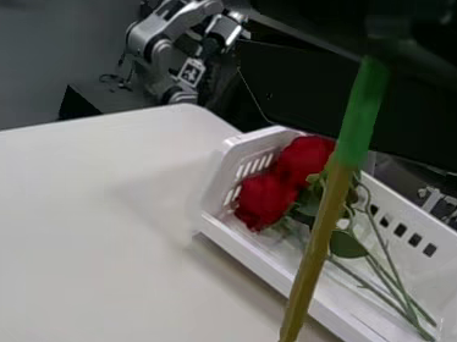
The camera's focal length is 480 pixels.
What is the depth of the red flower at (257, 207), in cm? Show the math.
Real span ≈ 7.4 cm
Edge pixels: (247, 224), (277, 178)
Apparent span = √((277 - 247)² + (224 - 178)²) = 55 px
Depth = focal length × real span / apparent span = 480 × 7.4 / 55 = 64.6 cm
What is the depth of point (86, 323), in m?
0.404
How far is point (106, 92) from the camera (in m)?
2.368
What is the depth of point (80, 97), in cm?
219.0
